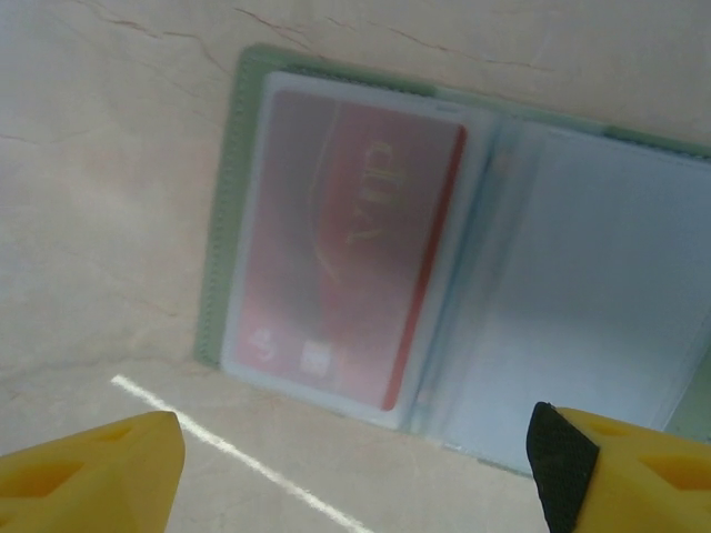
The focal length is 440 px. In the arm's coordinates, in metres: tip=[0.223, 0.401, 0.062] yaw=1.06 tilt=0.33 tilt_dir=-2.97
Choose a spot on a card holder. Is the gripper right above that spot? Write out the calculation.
Card holder: pixel (589, 289)
Going straight down, the gripper lands at: (384, 359)
Error right in the image ≈ 0.056 m
Error up in the image ≈ 0.023 m
Image right, in the arm's axes = (cos(yaw), sin(yaw)) = (cos(1.06), sin(1.06)) = (0.489, 0.872)
Image up, in the arm's axes = (-sin(yaw), cos(yaw)) = (-0.872, 0.489)
Move = error right × image right + error up × image up = 0.056 × (0.489, 0.872) + 0.023 × (-0.872, 0.489) = (0.007, 0.060) m
Goal = tip + move = (0.223, 0.401) + (0.007, 0.060) = (0.230, 0.461) m
Length of the move = √(0.007² + 0.060²) = 0.060 m
Lined up (within 0.02 m)? 0.060 ≥ 0.02, so no
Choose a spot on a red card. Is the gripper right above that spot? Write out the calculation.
Red card: pixel (344, 255)
Going straight down, the gripper lands at: (384, 359)
Error right in the image ≈ -0.012 m
Error up in the image ≈ 0.031 m
Image right, in the arm's axes = (cos(yaw), sin(yaw)) = (cos(1.06), sin(1.06)) = (0.489, 0.872)
Image up, in the arm's axes = (-sin(yaw), cos(yaw)) = (-0.872, 0.489)
Move = error right × image right + error up × image up = -0.012 × (0.489, 0.872) + 0.031 × (-0.872, 0.489) = (-0.033, 0.005) m
Goal = tip + move = (0.223, 0.401) + (-0.033, 0.005) = (0.190, 0.406) m
Length of the move = √((-0.033)² + 0.005²) = 0.033 m
Lined up (within 0.02 m)? 0.033 ≥ 0.02, so no
